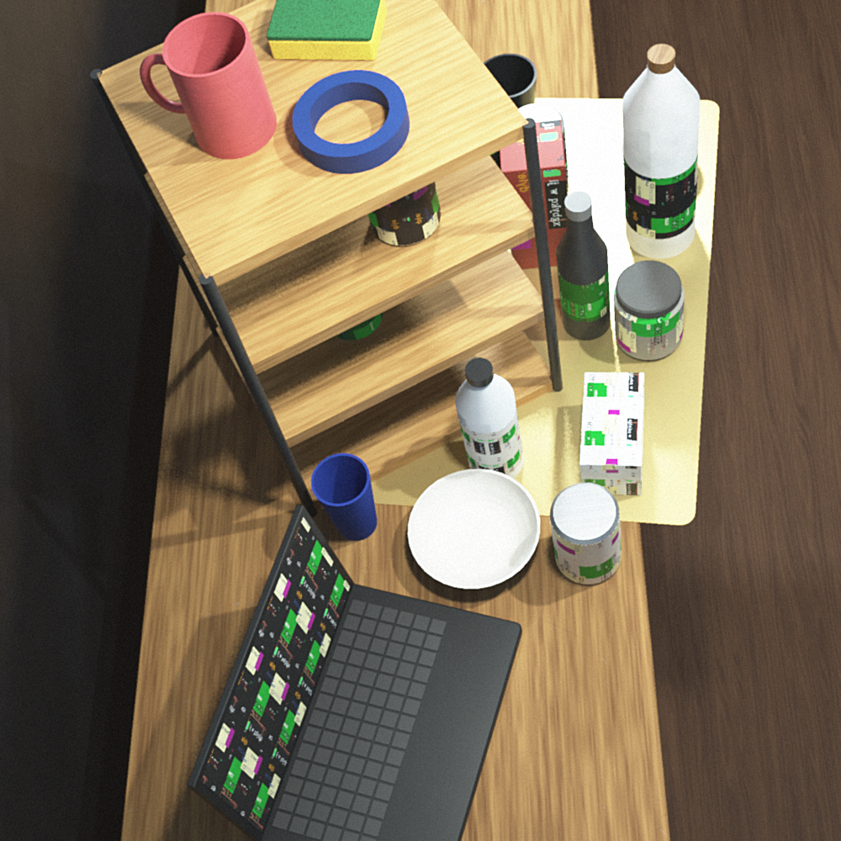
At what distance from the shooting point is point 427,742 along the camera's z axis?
4.919ft

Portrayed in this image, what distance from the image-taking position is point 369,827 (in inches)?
57.50

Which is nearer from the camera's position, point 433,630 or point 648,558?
point 433,630

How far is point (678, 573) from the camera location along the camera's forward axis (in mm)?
2363

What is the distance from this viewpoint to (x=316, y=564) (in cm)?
150.5

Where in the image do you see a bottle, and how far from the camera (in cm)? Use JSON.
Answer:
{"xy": [660, 157], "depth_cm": 162.6}

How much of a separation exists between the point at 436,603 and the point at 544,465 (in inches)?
8.40

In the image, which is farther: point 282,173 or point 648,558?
point 648,558

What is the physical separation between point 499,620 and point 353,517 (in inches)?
7.77

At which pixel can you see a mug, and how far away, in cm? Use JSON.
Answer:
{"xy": [222, 96], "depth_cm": 127.5}

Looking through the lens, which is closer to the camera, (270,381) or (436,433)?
(270,381)

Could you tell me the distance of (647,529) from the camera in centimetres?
241.2

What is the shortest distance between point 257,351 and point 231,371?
0.391 meters

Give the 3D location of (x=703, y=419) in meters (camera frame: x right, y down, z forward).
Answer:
(0.500, -0.002, 2.505)

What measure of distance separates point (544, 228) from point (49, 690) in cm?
74.5

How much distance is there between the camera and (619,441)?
5.189ft

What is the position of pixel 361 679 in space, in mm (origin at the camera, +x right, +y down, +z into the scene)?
(-65, 282, 1545)

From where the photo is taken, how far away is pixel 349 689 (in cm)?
154.1

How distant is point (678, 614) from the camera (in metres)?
2.327
